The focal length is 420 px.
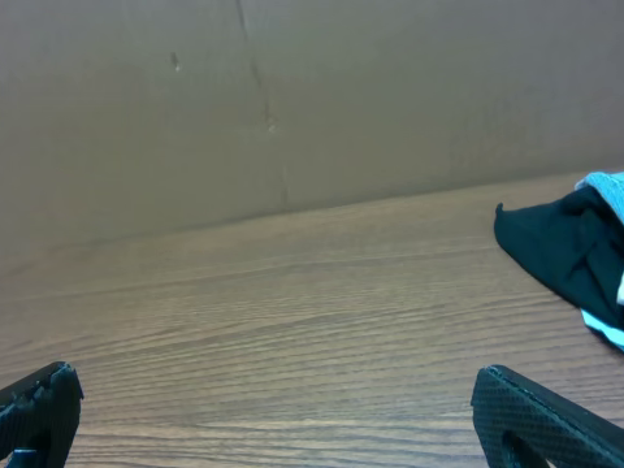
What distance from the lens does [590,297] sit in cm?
35.7

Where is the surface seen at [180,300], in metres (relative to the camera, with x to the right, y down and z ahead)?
(-0.153, 0.077, 0.478)

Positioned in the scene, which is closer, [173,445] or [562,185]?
[173,445]

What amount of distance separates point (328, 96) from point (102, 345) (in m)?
0.408

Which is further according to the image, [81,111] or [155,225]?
[155,225]

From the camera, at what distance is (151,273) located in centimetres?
55.0

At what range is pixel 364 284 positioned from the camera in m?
0.445

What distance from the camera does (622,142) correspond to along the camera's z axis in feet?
1.920

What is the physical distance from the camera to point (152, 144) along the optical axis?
0.597 meters

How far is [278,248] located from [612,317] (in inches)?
13.67

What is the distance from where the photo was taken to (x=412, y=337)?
365 mm

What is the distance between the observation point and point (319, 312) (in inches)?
16.35

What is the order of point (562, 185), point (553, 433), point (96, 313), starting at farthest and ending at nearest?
point (562, 185), point (96, 313), point (553, 433)

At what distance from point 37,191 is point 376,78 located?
0.547 m

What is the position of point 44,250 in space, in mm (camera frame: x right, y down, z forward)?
(-466, 28, 695)

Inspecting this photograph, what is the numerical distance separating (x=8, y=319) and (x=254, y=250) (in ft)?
1.083

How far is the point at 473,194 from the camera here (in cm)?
58.9

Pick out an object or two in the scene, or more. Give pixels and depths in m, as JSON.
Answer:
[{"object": "back wall", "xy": [252, 105], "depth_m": 0.569}]
